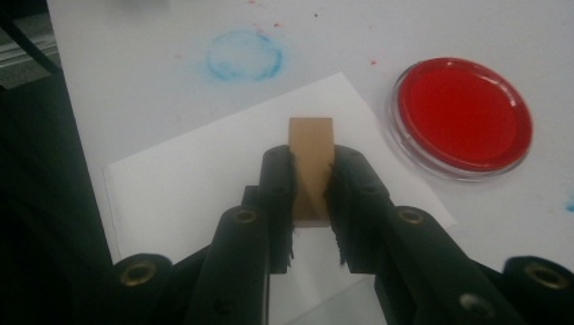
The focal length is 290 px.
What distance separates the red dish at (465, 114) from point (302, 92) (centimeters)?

9.4

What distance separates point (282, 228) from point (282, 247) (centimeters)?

0.5

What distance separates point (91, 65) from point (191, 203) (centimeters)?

11.6

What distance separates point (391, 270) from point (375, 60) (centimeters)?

16.5

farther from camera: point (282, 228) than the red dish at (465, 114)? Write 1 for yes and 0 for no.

0

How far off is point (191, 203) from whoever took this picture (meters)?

0.150

